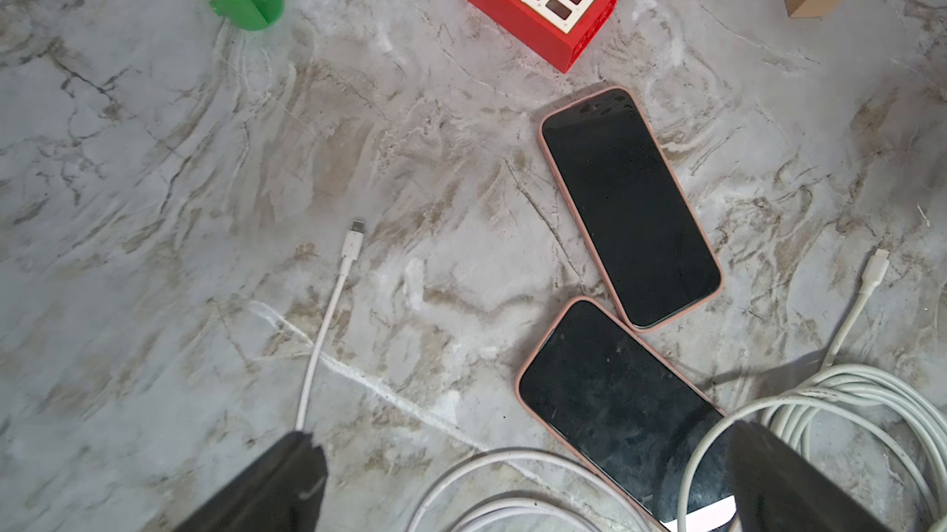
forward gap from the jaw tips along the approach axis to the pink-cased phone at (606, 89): 0.237 metres
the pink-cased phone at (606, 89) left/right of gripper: Right
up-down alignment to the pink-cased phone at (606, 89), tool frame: Up by 0.024 metres
